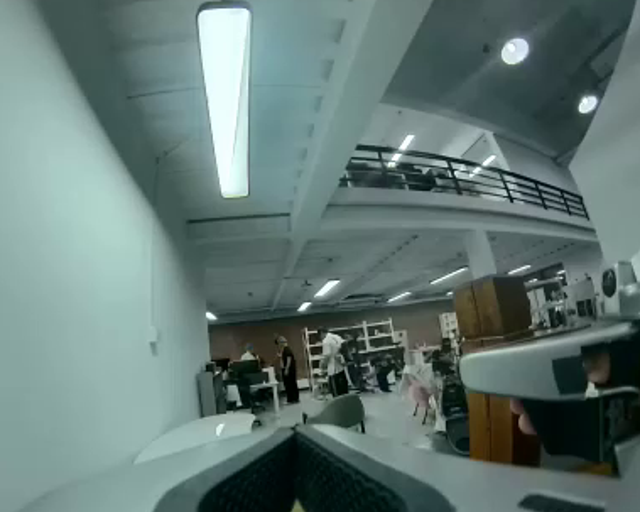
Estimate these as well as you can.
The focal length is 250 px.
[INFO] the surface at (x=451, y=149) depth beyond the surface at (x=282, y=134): 3.47m
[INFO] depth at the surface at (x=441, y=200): 3.22m
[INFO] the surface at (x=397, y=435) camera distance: 2.86m
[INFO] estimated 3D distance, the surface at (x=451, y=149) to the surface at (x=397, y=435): 5.48m
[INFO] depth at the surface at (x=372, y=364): 5.41m
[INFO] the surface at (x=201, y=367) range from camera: 2.34m
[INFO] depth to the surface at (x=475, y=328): 0.64m
